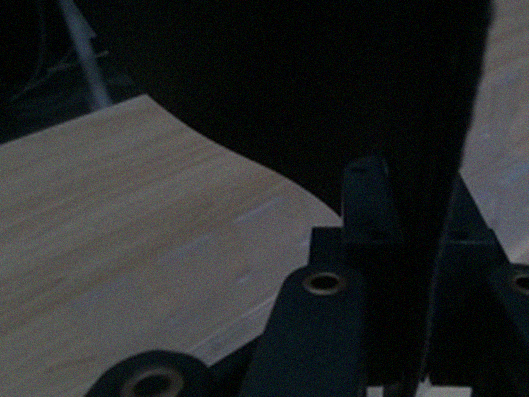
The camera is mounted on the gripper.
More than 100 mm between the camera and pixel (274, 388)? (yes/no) no
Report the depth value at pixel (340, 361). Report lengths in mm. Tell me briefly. It's 60 mm away.
